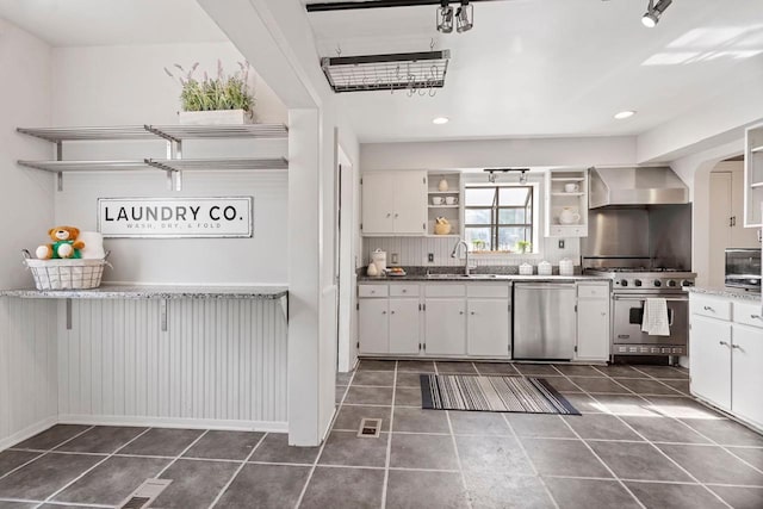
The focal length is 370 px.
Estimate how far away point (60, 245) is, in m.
2.268
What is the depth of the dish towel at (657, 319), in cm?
391.2
